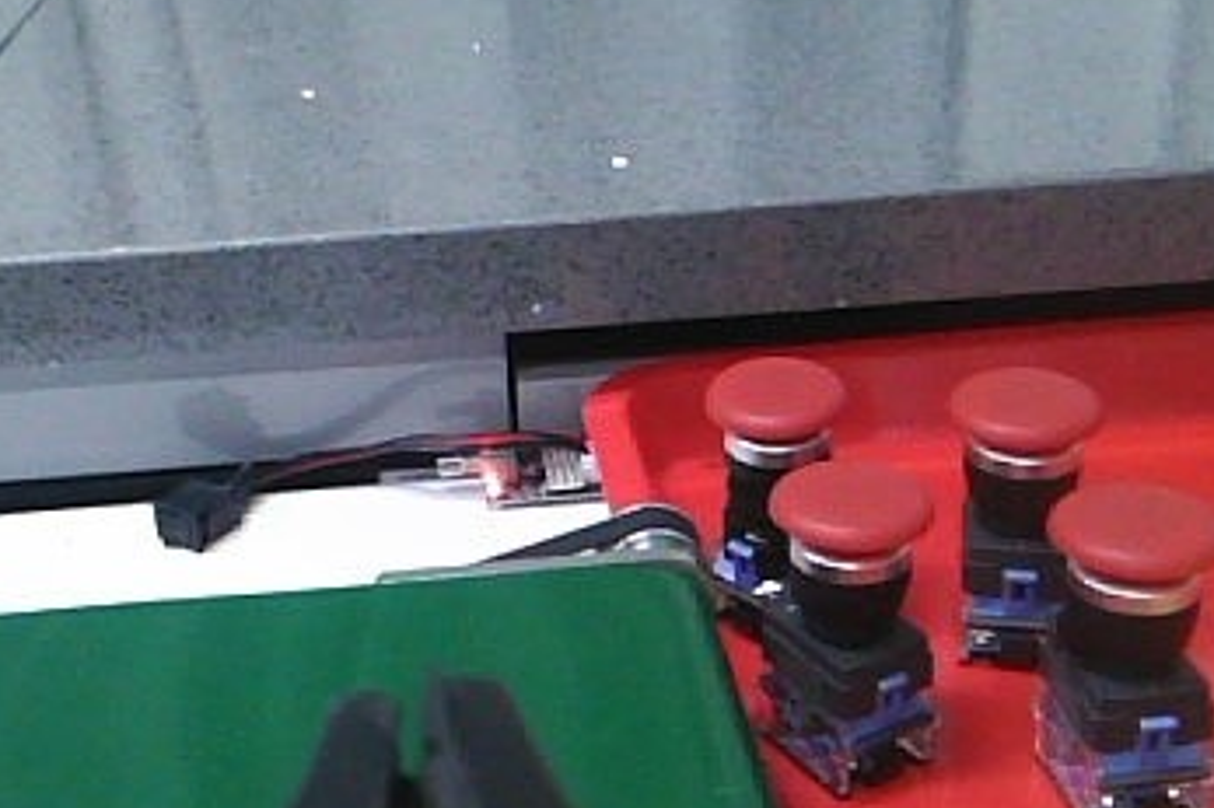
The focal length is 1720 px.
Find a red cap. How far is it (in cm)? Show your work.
Location: (774, 400)
Edge pixels: (708, 400), (844, 400)
Size in the image = 844 - 708 = 136 px
True size ≈ 3.5 cm
Distance = focal length · true size / size in the image = 1720 · 3.5 / 136 = 44.3 cm
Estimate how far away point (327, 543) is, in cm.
56.6
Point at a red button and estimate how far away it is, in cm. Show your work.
Location: (858, 512)
Edge pixels: (771, 508), (932, 508)
Size in the image = 932 - 771 = 161 px
True size ≈ 3.7 cm
Distance = focal length · true size / size in the image = 1720 · 3.7 / 161 = 39.5 cm
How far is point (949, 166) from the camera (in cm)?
56.0
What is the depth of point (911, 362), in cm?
57.2
